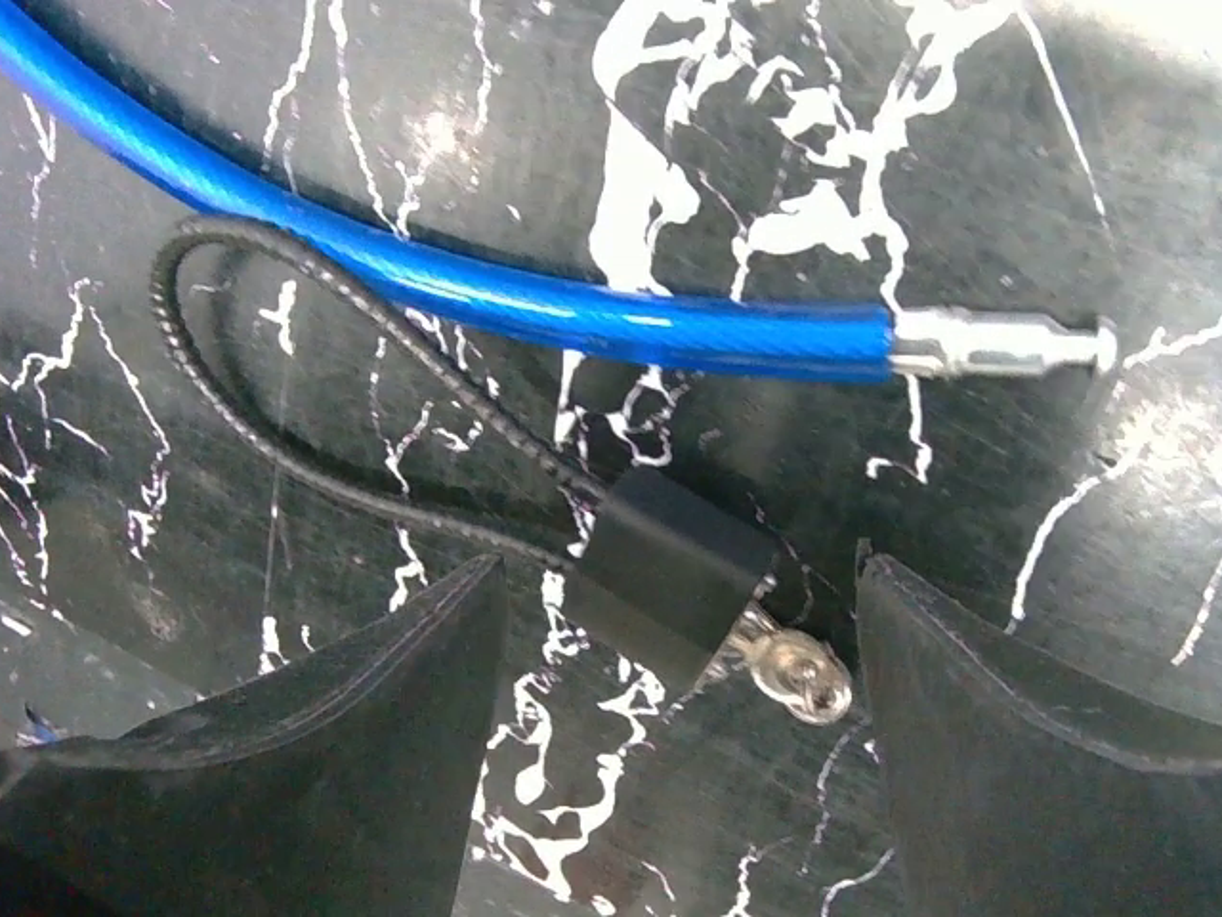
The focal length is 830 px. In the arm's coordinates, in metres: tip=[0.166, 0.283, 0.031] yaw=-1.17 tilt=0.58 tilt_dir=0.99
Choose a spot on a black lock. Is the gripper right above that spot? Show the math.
Black lock: pixel (663, 558)
Going straight down, the gripper lands at: (680, 573)
Gap right in the picture ≈ -0.002 m
Gap up in the picture ≈ 0.005 m
Picture right, in the arm's axes = (cos(yaw), sin(yaw)) = (cos(-1.17), sin(-1.17)) = (0.390, -0.921)
Picture up, in the arm's axes = (-sin(yaw), cos(yaw)) = (0.921, 0.390)
Move = gap right × picture right + gap up × picture up = -0.002 × (0.390, -0.921) + 0.005 × (0.921, 0.390) = (0.004, 0.004) m
Target = tip + move = (0.166, 0.283) + (0.004, 0.004) = (0.170, 0.287) m
Distance to move = √(0.004² + 0.004²) = 0.006 m
Lined up (within 0.02 m)? 0.006 < 0.02, so yes
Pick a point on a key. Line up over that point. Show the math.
Key: pixel (802, 681)
Going straight down, the gripper lands at: (680, 573)
Gap right in the picture ≈ 0.021 m
Gap up in the picture ≈ -0.026 m
Picture right, in the arm's axes = (cos(yaw), sin(yaw)) = (cos(-1.17), sin(-1.17)) = (0.390, -0.921)
Picture up, in the arm's axes = (-sin(yaw), cos(yaw)) = (0.921, 0.390)
Move = gap right × picture right + gap up × picture up = 0.021 × (0.390, -0.921) + (-0.026) × (0.921, 0.390) = (-0.016, -0.029) m
Target = tip + move = (0.166, 0.283) + (-0.016, -0.029) = (0.150, 0.254) m
Distance to move = √((-0.016)² + (-0.029)²) = 0.033 m
Lined up before moving (within 0.02 m)? 0.033 ≥ 0.02, so no
